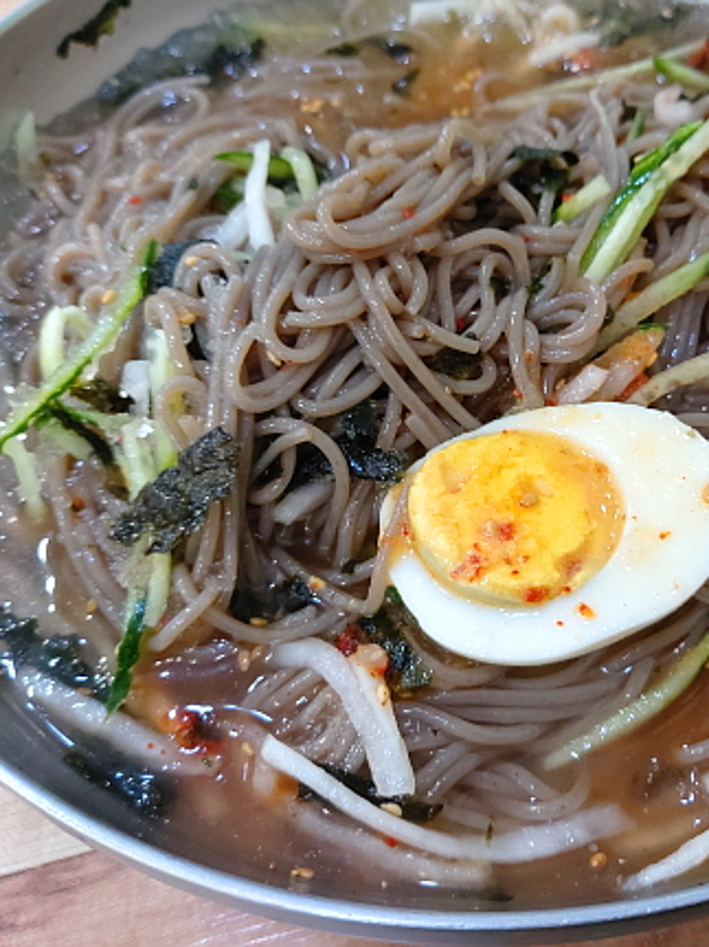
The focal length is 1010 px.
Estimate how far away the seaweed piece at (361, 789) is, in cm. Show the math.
Endpoints: (300, 784), (440, 812)
Physical size ≈ 2.0 cm
Size in the image = √((440 - 300)² + (812 - 784)²) = 143 px
Distance from the camera = focal length · physical size / size in the image = 1010 · 2.0 / 143 = 14.1 cm
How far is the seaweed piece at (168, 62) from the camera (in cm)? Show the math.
Endpoints: (93, 96), (263, 45)
Physical size ≈ 4.2 cm
Size in the image = √((263 - 93)² + (96 - 45)²) = 177 px
Distance from the camera = focal length · physical size / size in the image = 1010 · 4.2 / 177 = 24.0 cm
